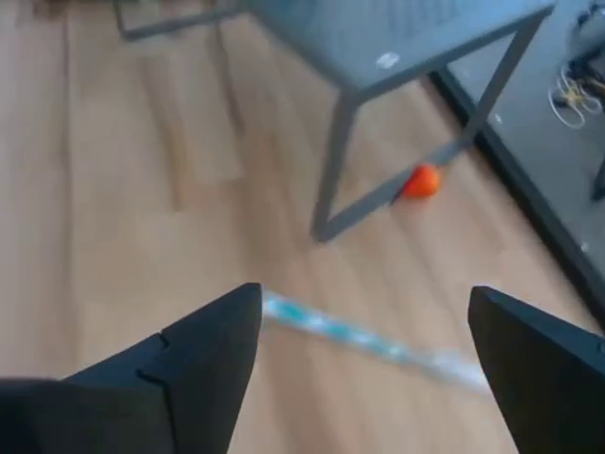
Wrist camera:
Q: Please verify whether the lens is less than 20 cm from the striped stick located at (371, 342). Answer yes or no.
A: no
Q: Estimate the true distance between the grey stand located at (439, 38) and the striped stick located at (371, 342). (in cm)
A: About 20.6 cm apart.
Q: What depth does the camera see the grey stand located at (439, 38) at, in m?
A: The depth is 0.247 m.
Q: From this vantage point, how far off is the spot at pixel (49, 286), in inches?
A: Estimated at 11.3 in.
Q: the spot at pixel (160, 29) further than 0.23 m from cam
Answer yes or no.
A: yes
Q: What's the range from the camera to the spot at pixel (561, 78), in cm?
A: Depth: 217.6 cm.
